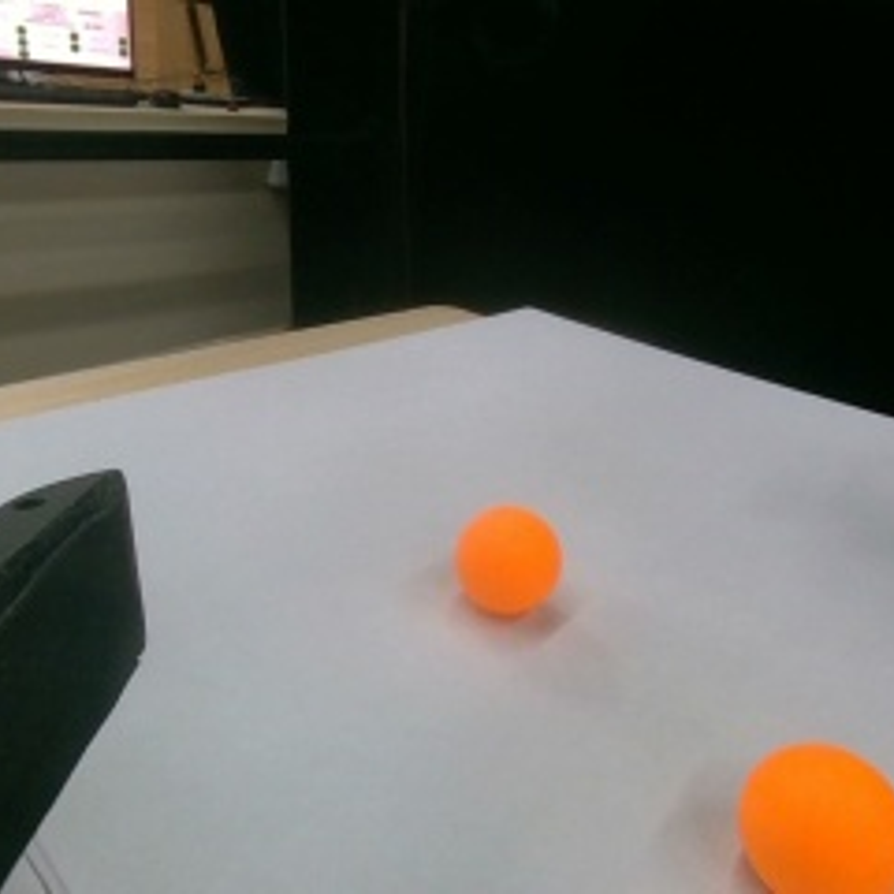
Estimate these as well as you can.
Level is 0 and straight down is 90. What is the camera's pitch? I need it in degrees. Roughly 25 degrees.
